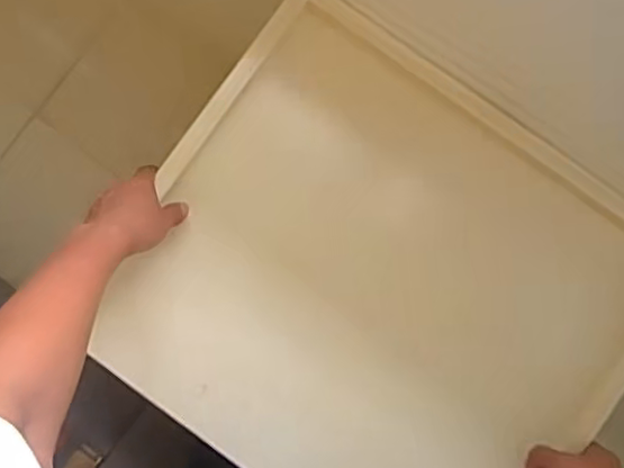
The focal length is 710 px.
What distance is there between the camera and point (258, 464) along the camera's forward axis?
0.665m

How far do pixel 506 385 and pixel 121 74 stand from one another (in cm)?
104.3

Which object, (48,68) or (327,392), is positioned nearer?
(327,392)

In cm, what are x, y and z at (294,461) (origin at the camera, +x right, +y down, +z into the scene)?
(-2.0, 21.7, 67.4)

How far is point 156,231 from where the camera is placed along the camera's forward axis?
564mm

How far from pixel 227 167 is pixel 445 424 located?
320mm

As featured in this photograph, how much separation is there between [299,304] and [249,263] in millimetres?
65

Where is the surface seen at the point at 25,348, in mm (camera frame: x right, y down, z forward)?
(-162, 64, 378)

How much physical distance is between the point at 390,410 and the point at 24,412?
0.405m

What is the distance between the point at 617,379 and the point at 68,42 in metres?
1.163

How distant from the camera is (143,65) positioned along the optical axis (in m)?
1.445

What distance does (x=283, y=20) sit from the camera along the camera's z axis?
67.8cm

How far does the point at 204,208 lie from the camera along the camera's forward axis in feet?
2.192

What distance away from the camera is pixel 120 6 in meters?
1.402

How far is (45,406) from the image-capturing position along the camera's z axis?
38.4 cm

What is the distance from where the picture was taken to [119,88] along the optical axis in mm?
1436

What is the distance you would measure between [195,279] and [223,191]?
0.291ft

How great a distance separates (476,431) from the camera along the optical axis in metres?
0.684

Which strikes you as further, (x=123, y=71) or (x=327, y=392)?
(x=123, y=71)

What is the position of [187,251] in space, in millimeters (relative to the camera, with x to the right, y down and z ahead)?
(-122, 17, 663)

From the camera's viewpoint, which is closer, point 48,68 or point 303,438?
point 303,438
